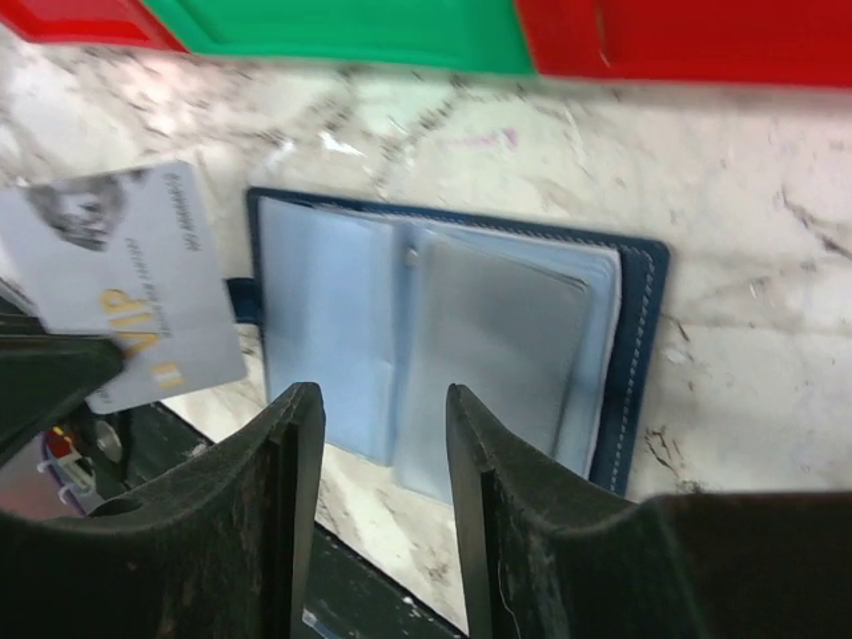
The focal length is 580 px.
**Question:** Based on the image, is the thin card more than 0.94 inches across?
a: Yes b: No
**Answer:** a

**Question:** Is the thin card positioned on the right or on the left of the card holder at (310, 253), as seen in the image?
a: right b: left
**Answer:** b

